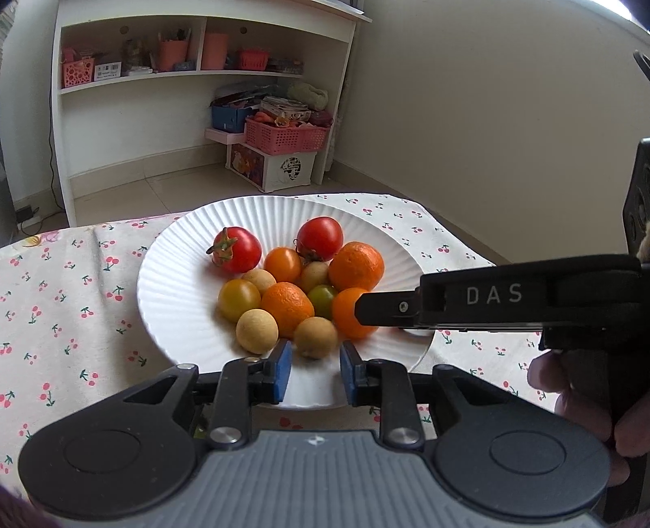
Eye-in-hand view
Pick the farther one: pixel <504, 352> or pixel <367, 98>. Pixel <367, 98>.
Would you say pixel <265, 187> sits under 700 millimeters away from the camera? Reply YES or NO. NO.
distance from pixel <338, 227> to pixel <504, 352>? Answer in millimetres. 190 millimeters.
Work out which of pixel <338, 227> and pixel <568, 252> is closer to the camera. Pixel <338, 227>.
